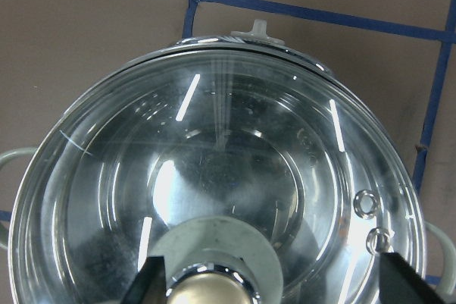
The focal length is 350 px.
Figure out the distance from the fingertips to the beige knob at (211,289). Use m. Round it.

Roughly 0.03 m.

